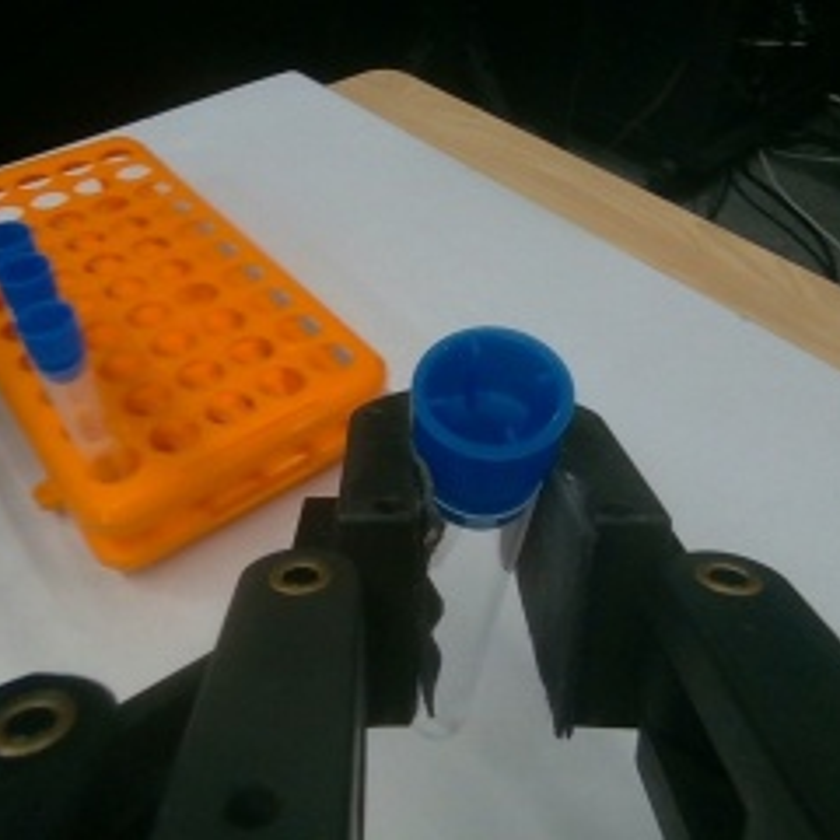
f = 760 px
Find an orange tube rack. Give the pixel, then the depth in cm. Not visible? Then just say 'absent'. Answer: (232, 351), 30 centimeters
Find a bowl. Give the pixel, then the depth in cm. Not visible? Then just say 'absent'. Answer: absent
From the camera, how far is the blue cap at pixel (491, 421), in cm? No need to be exact. Tell me briefly. Not visible? Then just say 'absent'. Answer: It's roughly 9 centimeters from the lens.
